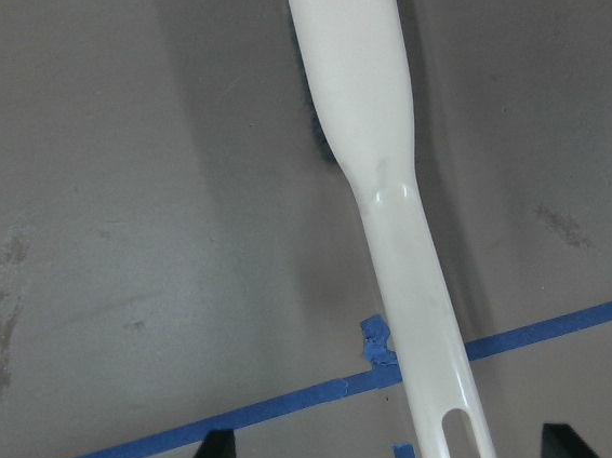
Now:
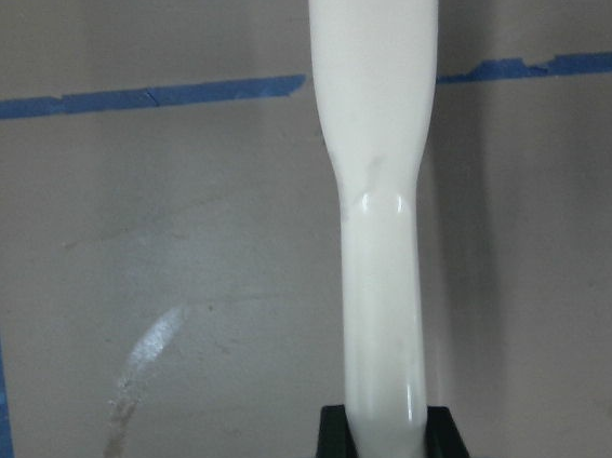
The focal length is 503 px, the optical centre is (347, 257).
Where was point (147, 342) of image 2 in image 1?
out of view
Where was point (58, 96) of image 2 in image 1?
out of view
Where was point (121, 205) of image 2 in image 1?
out of view
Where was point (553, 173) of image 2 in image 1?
out of view
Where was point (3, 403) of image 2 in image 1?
out of view
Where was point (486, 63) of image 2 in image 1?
out of view
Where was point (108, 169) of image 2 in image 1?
out of view
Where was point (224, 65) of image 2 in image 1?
out of view
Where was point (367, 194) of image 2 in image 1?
moved
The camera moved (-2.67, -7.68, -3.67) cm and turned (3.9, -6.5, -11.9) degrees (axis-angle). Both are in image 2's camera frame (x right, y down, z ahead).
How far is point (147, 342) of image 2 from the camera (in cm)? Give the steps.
Same point in image 1: out of view, so can't triangulate
Depth by eye ≈ 28.2 cm
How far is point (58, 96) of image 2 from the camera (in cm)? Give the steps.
Same point in image 1: out of view, so can't triangulate
Depth by eye ≈ 27.5 cm
